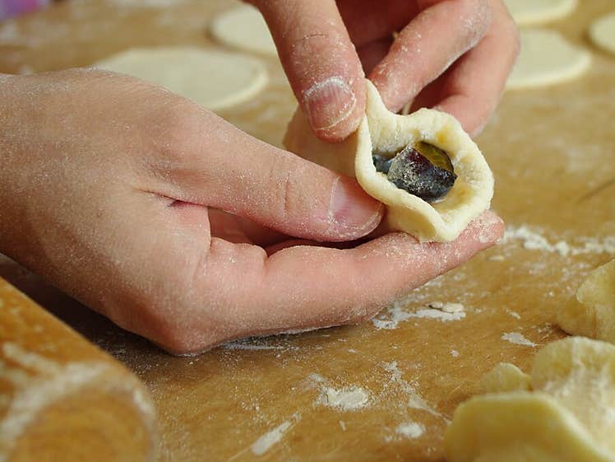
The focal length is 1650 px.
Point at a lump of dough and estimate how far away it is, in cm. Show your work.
Position in the image: (390, 144)
Edge pixels: (293, 117), (488, 204)
Span in the image = sqrt((488 - 293)**2 + (204 - 117)**2) = 214 px
Actual span ~ 6.4 cm
Distance = focal length * actual span / span in the image = 1650 * 6.4 / 214 = 49.3 cm
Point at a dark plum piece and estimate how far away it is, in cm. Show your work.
Position in the image: (422, 172)
Edge pixels: (375, 162), (454, 181)
Span in the image = sqrt((454 - 375)**2 + (181 - 162)**2) = 81 px
Actual span ~ 2.4 cm
Distance = focal length * actual span / span in the image = 1650 * 2.4 / 81 = 48.9 cm
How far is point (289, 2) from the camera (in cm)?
50.7
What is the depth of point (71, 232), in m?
0.461
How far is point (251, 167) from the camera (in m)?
0.465
